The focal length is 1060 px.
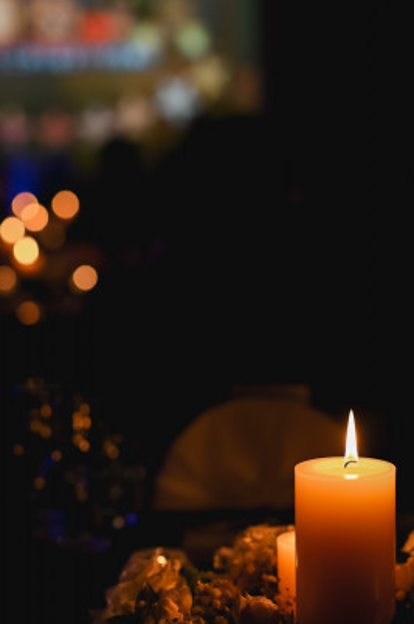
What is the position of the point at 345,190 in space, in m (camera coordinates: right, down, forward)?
(0.41, -0.36, 3.19)

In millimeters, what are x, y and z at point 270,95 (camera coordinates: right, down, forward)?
(349, -1190, 5915)

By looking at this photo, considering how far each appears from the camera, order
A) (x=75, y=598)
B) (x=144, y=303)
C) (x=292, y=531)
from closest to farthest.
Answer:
(x=292, y=531) < (x=75, y=598) < (x=144, y=303)

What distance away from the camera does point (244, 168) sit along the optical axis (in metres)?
2.73

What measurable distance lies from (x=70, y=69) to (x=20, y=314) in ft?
8.99

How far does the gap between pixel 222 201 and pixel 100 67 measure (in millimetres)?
3596

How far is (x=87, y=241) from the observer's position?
4.25 metres

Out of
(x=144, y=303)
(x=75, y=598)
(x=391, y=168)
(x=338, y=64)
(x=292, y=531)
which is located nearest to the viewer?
(x=292, y=531)

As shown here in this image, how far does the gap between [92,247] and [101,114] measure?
2109 mm

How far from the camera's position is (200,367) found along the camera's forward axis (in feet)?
8.07

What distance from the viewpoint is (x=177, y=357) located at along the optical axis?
243 cm

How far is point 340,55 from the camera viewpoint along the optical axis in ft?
18.8

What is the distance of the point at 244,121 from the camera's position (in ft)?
9.27

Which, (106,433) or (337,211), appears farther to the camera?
(337,211)

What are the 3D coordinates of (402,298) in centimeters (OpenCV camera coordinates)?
(50, -3, 277)

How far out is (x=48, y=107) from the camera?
604 cm

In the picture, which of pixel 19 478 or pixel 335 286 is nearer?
pixel 19 478

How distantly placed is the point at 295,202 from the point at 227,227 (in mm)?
186

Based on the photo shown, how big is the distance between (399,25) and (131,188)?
2413mm

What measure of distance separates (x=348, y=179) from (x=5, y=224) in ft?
5.04

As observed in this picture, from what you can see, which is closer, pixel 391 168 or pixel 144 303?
pixel 144 303

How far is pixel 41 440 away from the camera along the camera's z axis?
4.19ft

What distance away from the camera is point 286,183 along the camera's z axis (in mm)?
2689
